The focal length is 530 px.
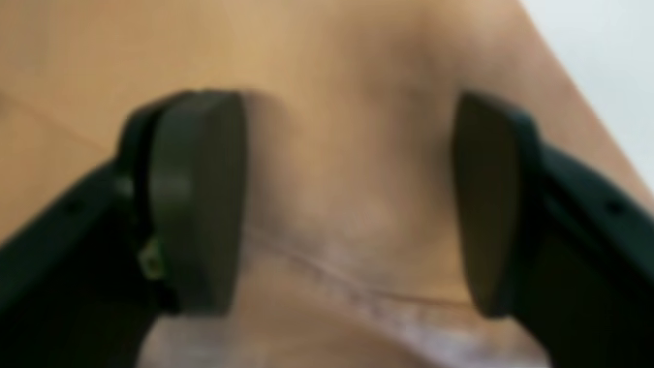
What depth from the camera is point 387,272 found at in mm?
124

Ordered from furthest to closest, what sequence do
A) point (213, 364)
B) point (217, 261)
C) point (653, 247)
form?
point (213, 364) → point (217, 261) → point (653, 247)

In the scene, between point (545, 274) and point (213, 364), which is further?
point (213, 364)

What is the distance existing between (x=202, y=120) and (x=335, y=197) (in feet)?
0.158

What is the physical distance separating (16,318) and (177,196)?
0.026 m

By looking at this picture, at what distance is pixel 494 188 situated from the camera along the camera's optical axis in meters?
0.089

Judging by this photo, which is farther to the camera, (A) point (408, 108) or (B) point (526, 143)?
(A) point (408, 108)

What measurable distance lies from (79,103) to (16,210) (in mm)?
33

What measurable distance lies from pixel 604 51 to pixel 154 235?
0.104 meters

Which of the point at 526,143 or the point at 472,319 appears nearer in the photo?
the point at 526,143

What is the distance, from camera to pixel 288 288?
128mm

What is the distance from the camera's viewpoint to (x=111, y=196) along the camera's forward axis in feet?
0.276

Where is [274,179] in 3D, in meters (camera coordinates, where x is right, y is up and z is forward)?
(-0.013, 0.001, 0.130)

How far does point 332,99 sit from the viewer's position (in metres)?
0.129

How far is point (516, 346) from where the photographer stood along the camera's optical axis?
11.6cm

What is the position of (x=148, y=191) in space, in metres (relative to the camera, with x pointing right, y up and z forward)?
(-0.027, -0.001, 0.082)

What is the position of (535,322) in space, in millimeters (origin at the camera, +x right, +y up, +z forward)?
(34, -22, 86)

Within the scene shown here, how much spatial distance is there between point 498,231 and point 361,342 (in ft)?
0.162

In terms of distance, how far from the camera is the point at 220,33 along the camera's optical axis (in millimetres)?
136

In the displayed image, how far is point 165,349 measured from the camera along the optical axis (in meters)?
0.133

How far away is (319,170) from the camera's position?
12.8cm

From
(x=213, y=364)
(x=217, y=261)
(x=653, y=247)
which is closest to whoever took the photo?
(x=653, y=247)
